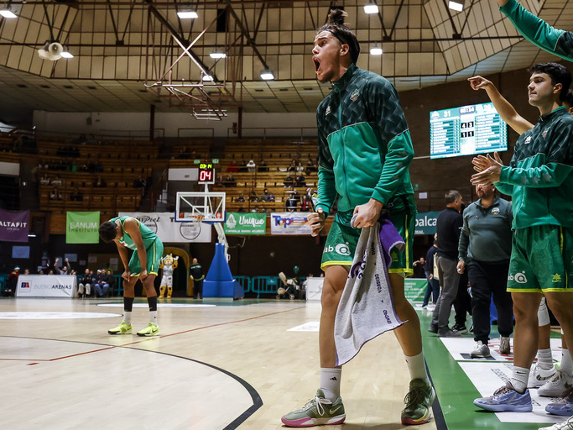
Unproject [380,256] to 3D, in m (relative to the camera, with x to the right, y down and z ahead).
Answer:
(0.44, 0.19, 2.95)

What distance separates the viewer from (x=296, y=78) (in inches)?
993

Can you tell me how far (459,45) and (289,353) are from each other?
19.0 m

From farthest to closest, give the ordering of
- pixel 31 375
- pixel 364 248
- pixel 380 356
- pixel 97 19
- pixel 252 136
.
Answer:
pixel 252 136 → pixel 97 19 → pixel 380 356 → pixel 31 375 → pixel 364 248

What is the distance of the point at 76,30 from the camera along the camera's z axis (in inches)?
1032

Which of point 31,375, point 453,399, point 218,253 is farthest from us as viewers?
point 218,253

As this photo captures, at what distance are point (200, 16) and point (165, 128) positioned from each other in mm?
7383

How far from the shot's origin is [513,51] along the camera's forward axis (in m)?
20.9

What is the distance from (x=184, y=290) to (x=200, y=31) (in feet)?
36.8

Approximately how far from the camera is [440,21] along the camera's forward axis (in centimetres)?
2289

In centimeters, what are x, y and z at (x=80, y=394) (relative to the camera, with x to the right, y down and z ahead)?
(-120, 104, 382)

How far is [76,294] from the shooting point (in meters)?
23.4

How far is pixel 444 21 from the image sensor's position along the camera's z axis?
74.6ft

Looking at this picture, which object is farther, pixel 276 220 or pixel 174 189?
pixel 174 189

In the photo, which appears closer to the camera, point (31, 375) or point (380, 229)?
point (380, 229)

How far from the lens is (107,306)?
16.1 m

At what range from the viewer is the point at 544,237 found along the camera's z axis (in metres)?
3.29

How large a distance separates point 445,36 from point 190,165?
1242cm

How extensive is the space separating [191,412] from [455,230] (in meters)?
5.50

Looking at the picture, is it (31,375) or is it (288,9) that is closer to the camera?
(31,375)

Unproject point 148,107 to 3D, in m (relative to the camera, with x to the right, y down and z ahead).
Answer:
(-6.69, -5.24, 31.21)

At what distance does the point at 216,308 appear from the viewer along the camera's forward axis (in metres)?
15.6

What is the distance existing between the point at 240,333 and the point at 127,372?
3789 mm
